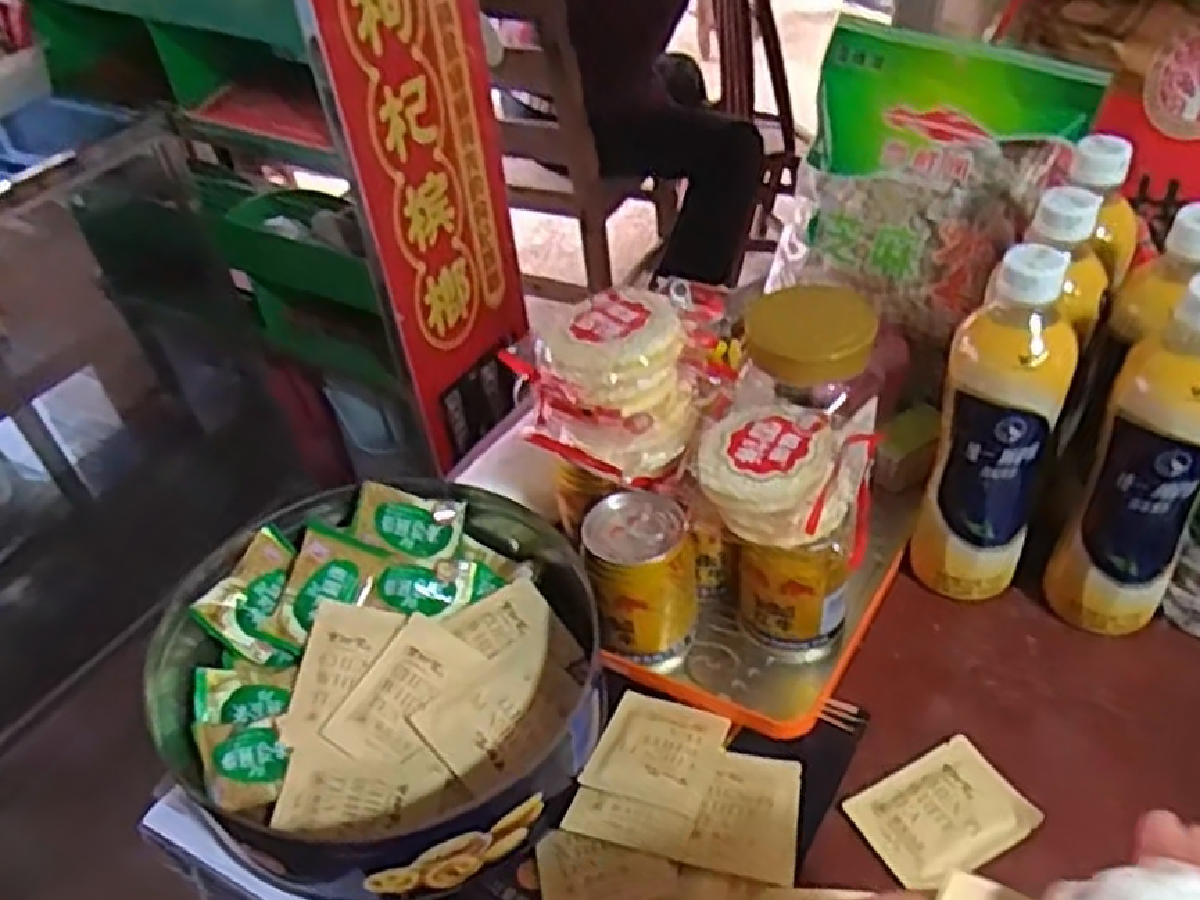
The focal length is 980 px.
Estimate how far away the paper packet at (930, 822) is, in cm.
49.5
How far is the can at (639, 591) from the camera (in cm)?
55.5
